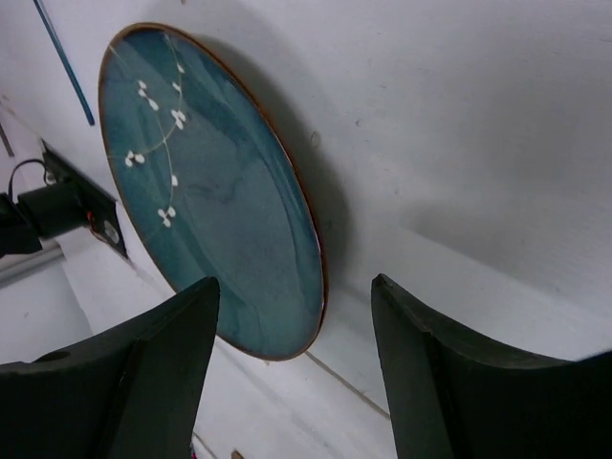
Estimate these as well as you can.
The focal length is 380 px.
Between point 79,273 and the spoon handle at 66,62, the one that lies farther from the camera is point 79,273.
The distance separating the spoon handle at 66,62 and point 132,295 is roughly 13 in.
Relative to the camera, point 297,47 is deeper than point 166,371 by 3 in.
The depth of point 462,256 is 6 in.
From the lens, point 521,236 is about 5 in away.
